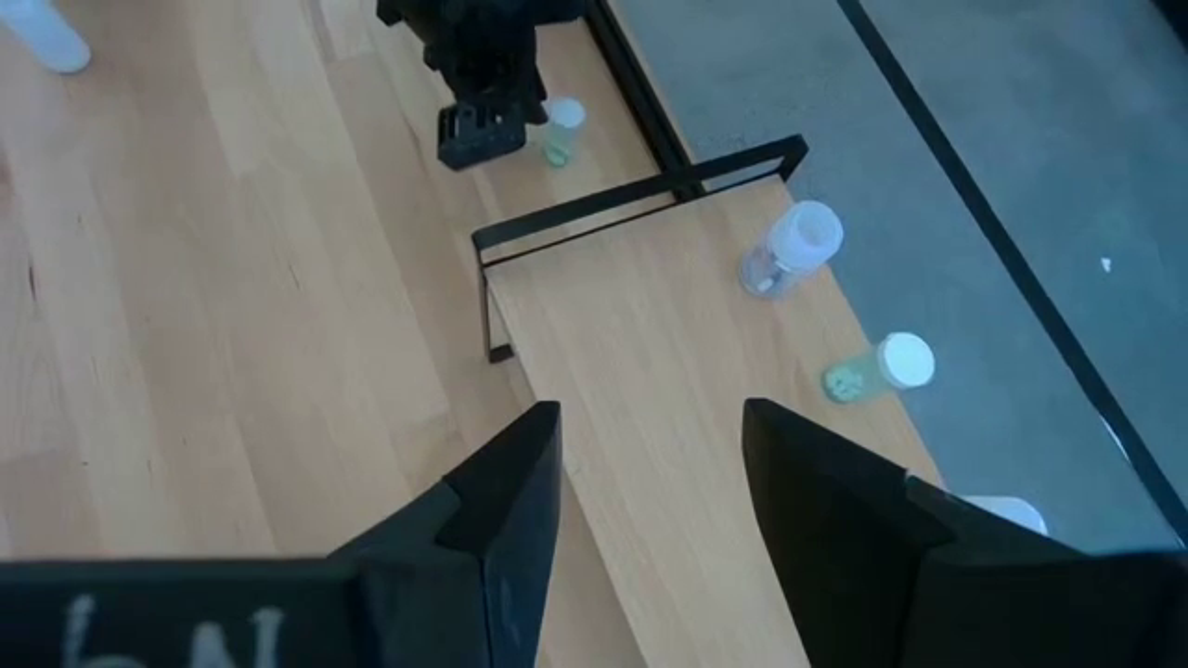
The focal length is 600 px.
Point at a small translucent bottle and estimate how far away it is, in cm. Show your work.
Pixel: (799, 247)
Edge pixels: (769, 231), (810, 272)
Span in pixels = sqrt((810 - 769)^2 + (272 - 231)^2) = 58 px
Physical span ≈ 2.9 cm
Distance from the camera = focal length * physical span / span in pixels = 600 * 2.9 / 58 = 30.0 cm
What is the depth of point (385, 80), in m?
0.519
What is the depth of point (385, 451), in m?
0.431
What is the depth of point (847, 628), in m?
0.072
